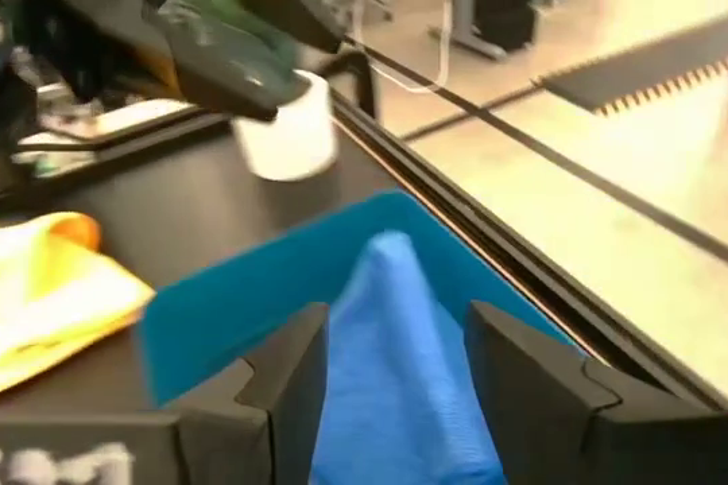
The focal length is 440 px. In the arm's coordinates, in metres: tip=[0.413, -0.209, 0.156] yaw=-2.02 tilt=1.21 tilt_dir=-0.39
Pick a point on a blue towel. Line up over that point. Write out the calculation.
Blue towel: at (392, 352)
Where the gripper would land: below the image
Error right in the image ≈ -0.007 m
Error up in the image ≈ 0.082 m
Image right, in the arm's axes = (cos(yaw), sin(yaw)) = (cos(-2.02), sin(-2.02)) = (-0.434, -0.901)
Image up, in the arm's axes = (-sin(yaw), cos(yaw)) = (0.901, -0.434)
Move = error right × image right + error up × image up = -0.007 × (-0.434, -0.901) + 0.082 × (0.901, -0.434) = (0.077, -0.029) m
New position = tip + move = (0.413, -0.209) + (0.077, -0.029) = (0.490, -0.238) m
Distance to move = √(0.077² + (-0.029)²) = 0.082 m
Already lined up (within 0.02 m)? 0.082 ≥ 0.02, so no
